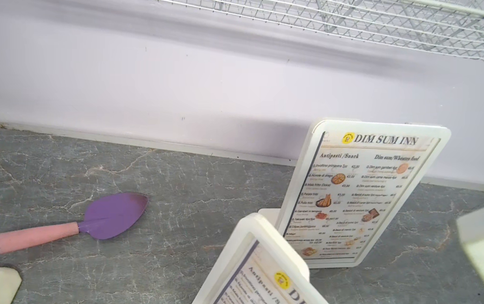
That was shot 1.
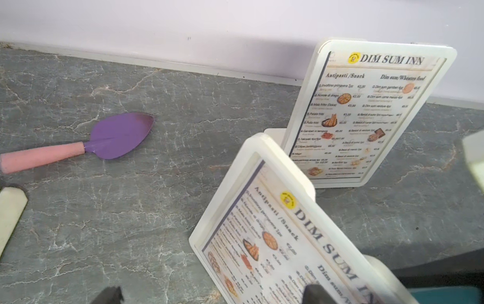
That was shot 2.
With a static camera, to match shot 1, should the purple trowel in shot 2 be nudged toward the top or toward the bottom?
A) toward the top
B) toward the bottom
B) toward the bottom
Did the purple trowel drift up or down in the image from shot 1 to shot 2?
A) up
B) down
A) up
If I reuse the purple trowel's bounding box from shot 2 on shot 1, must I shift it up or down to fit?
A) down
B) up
A) down
